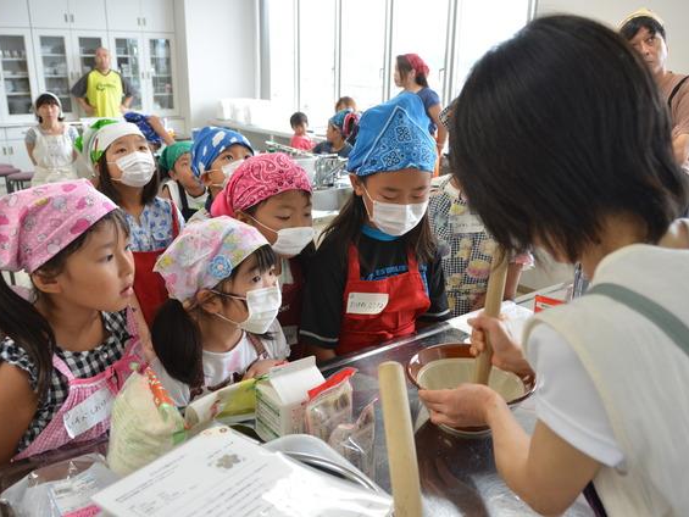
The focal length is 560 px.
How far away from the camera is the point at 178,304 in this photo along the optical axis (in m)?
1.15

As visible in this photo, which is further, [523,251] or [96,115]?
[96,115]

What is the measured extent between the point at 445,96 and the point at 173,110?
4.16m

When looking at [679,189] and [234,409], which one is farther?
[234,409]

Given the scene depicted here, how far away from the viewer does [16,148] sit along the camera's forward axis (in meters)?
6.68

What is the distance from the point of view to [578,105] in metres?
0.56

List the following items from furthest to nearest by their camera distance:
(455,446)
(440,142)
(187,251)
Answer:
(440,142), (187,251), (455,446)

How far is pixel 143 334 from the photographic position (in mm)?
1220

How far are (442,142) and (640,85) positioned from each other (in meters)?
3.68

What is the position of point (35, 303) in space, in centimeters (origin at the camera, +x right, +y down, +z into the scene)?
(-59, 8, 106)

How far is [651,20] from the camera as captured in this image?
227cm

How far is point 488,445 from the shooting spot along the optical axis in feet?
2.88

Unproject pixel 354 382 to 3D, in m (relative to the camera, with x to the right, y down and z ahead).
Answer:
(0.02, 0.24, 1.09)

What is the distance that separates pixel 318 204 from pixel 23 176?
343 cm

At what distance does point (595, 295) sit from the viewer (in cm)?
54

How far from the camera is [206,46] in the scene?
738 centimetres

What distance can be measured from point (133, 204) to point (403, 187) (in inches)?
43.9

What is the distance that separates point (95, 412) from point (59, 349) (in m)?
0.14

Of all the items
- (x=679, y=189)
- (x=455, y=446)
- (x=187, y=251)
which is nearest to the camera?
(x=679, y=189)

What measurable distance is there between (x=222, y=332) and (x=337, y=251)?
1.20 feet

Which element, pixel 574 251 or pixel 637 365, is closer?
pixel 637 365

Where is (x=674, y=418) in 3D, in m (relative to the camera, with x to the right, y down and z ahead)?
(0.30, 0.15, 0.52)

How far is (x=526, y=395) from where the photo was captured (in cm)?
90
